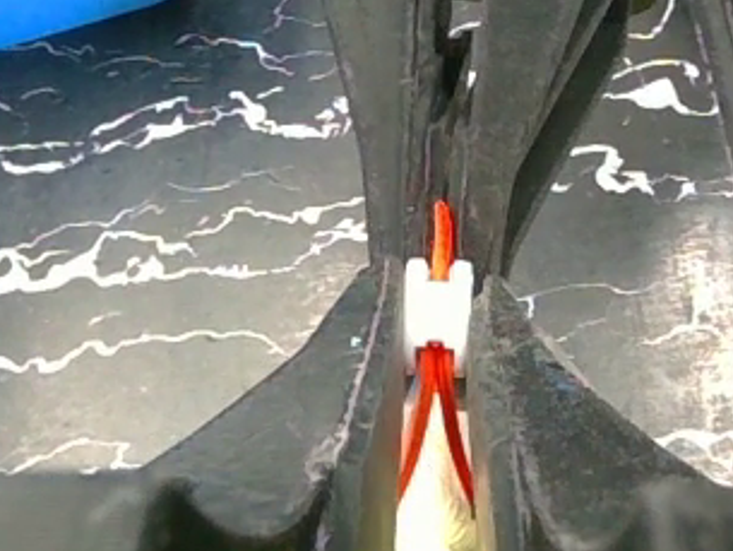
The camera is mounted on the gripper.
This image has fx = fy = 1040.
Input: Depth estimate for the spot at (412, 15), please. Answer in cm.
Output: Approx. 13.8 cm.
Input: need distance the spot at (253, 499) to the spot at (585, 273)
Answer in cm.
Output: Approx. 34.9 cm.
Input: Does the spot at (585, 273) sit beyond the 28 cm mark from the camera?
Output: Yep.
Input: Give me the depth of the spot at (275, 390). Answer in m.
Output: Approx. 0.104 m.
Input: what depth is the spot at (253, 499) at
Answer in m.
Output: Approx. 0.075 m.
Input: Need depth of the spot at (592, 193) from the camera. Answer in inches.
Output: Approx. 16.6 in.
